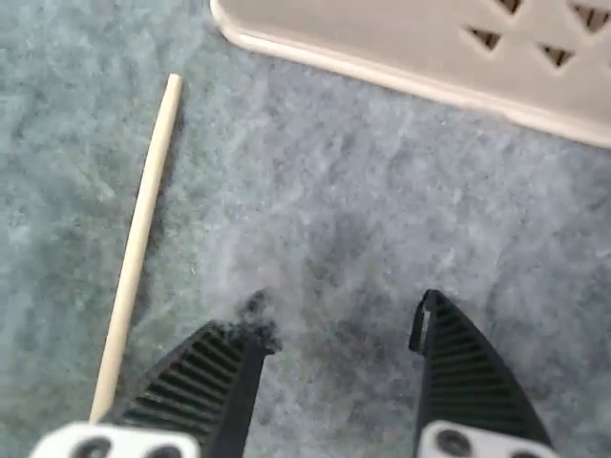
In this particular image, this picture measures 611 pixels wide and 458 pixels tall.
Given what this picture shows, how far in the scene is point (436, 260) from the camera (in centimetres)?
12.8

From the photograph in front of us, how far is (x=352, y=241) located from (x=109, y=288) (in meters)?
0.080

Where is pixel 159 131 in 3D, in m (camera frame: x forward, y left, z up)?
(0.140, 0.050, 0.032)

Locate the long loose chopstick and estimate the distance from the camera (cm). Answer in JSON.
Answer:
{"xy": [141, 234], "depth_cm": 13.8}

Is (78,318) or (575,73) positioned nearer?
(575,73)

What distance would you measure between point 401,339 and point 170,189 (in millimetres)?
87

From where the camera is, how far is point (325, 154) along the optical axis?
0.442 ft

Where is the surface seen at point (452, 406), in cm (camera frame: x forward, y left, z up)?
(8.6, -2.7, -3.5)

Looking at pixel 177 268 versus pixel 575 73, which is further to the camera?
pixel 177 268

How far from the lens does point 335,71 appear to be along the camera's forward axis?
136 mm

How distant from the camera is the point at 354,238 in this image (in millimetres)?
132

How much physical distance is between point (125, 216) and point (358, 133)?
80mm

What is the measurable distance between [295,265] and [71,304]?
7.5 centimetres

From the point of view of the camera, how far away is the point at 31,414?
0.140m

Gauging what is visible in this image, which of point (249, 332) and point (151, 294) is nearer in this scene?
point (249, 332)

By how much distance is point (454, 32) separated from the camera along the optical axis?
10.9 centimetres

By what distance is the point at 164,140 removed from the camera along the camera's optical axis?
140mm

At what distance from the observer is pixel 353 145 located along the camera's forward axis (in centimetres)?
13.4
